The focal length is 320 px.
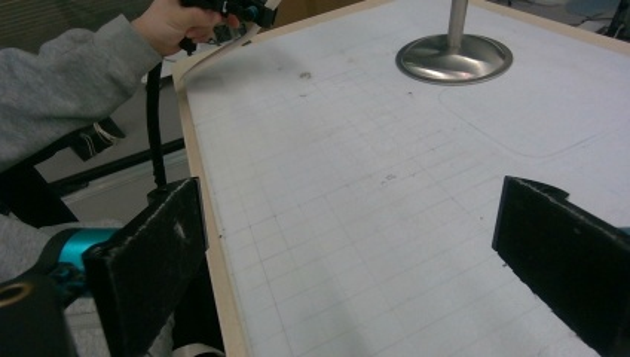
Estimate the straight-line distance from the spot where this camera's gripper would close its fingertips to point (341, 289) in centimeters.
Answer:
13.9

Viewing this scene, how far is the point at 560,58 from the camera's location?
398mm

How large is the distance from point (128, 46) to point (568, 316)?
48.8cm

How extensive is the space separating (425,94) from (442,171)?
5.28 inches

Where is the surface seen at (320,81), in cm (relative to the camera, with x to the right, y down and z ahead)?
(0.7, -13.5, 45.1)

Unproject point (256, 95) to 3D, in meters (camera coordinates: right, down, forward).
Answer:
(-0.081, -0.114, 0.451)

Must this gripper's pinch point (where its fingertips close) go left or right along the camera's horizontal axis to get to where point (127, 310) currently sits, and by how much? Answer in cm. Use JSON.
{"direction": "left", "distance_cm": 4.4}

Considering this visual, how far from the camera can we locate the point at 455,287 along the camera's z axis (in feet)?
0.716

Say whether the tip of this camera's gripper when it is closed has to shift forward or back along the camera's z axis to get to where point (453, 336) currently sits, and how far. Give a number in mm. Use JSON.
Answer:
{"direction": "forward", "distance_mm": 85}

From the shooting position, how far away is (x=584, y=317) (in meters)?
0.068

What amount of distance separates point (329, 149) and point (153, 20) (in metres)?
0.285

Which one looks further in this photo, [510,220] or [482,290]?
[482,290]

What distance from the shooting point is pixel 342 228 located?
0.879ft

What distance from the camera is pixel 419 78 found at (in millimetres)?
414

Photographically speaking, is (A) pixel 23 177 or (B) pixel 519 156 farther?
(A) pixel 23 177

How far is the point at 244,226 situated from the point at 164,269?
0.218m

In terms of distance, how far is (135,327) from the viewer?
0.204ft

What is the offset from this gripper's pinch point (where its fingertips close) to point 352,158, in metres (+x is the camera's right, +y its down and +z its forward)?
(0.030, -0.026, 0.215)

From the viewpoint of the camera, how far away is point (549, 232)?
75mm

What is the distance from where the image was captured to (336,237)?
26.3 centimetres

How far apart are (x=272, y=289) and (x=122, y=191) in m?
1.401

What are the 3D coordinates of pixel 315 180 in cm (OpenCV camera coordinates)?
(0.1, 0.3, 31.3)

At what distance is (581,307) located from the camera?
0.068 metres

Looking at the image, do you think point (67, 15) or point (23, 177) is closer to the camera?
point (23, 177)

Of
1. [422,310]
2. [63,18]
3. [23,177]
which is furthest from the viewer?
[63,18]

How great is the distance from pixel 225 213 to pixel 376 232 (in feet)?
0.460

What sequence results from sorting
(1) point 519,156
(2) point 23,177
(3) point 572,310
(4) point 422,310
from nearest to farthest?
(3) point 572,310 → (4) point 422,310 → (1) point 519,156 → (2) point 23,177
